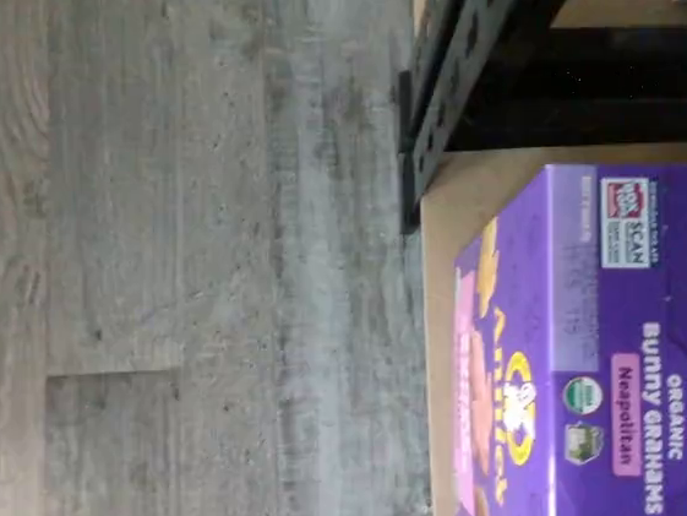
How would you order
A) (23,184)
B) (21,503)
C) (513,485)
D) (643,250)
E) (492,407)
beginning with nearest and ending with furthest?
(643,250) < (513,485) < (492,407) < (21,503) < (23,184)

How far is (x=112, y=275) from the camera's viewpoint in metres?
0.473

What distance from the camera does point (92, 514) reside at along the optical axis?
0.447 m

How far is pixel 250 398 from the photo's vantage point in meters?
0.461

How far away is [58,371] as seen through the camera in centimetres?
46.2

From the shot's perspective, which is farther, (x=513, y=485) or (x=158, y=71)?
(x=158, y=71)

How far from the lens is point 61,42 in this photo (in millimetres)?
498

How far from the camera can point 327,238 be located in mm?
480

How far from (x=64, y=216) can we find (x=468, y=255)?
0.903 ft

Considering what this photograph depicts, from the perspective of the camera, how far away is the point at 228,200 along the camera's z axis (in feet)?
1.583

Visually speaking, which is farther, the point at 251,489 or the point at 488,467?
the point at 251,489

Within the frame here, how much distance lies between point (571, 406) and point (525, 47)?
171 millimetres

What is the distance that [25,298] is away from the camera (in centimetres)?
47.0

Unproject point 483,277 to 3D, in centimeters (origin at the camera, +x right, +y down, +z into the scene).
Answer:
(5.6, 0.8, 29.7)

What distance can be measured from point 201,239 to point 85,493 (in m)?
0.171

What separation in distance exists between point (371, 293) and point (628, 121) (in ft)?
0.606

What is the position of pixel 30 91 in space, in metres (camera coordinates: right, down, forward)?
(-0.206, -0.109, 0.492)

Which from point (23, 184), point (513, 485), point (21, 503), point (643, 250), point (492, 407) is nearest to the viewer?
point (643, 250)

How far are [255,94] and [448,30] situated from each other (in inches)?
8.01

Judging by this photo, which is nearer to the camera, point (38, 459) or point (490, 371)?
point (490, 371)

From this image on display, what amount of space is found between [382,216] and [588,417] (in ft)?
0.982

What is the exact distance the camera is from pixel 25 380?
461 mm

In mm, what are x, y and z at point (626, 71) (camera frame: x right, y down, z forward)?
(137, -90, 363)
